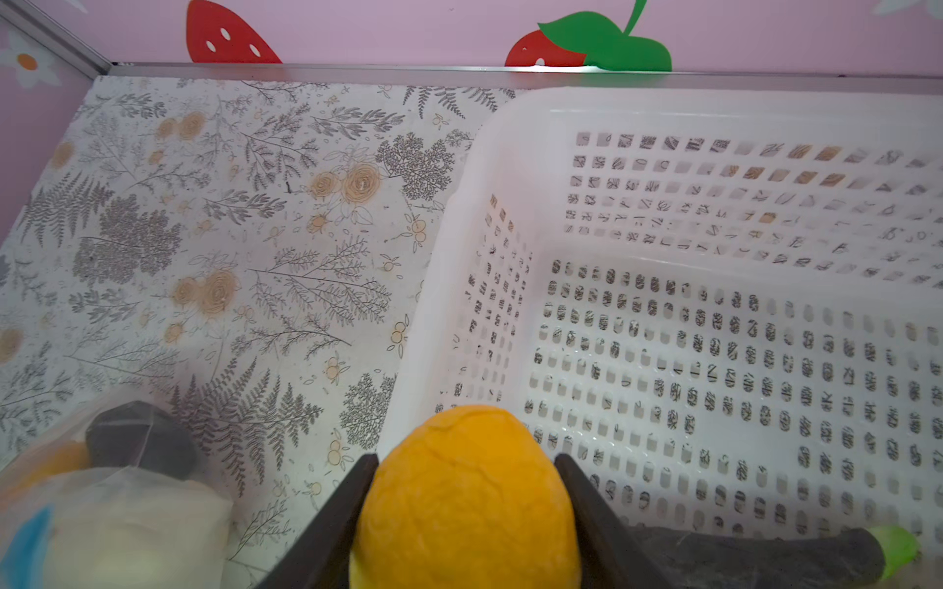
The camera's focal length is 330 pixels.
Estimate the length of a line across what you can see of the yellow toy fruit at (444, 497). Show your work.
Actual size ≈ 4.5 cm
Edges: (366, 497), (568, 497)
Apparent size = 568 − 366 = 202 px
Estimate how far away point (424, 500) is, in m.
0.07
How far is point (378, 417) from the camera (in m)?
0.26
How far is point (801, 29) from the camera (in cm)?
23.8
